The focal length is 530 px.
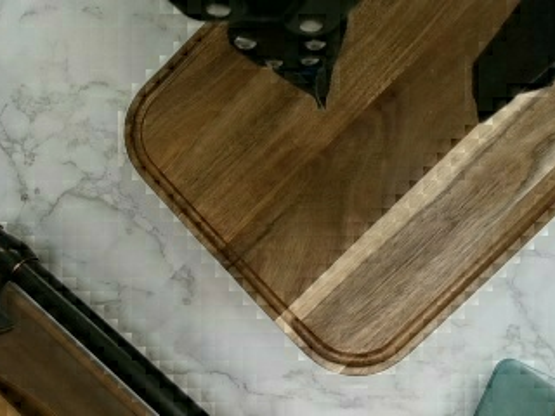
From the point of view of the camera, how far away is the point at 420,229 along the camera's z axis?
0.420 m

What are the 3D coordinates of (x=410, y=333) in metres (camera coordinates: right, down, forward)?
(0.104, 0.098, 0.417)

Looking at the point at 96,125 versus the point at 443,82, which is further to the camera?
the point at 96,125

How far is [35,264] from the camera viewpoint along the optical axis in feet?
1.299

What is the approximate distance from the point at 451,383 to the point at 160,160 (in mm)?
300

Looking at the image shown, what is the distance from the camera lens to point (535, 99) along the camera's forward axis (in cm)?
41.6

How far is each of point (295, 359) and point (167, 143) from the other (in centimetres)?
21.1

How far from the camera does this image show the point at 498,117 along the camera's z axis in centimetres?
42.1

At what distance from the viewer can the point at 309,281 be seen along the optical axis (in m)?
0.429

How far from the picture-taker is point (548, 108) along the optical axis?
41.5 centimetres

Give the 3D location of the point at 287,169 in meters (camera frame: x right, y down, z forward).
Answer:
(0.008, -0.032, 0.441)

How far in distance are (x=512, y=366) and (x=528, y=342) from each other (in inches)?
0.89

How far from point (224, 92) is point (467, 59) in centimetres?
20.1

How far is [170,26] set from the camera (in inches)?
18.80

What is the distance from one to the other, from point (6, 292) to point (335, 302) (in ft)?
0.858

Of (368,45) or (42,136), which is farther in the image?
(42,136)

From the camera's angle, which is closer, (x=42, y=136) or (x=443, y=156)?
(x=443, y=156)

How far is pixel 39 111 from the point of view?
49.2 centimetres

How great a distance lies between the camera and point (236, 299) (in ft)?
1.483

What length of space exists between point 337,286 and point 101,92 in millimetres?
269

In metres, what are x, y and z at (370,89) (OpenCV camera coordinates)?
(0.076, -0.098, 0.436)
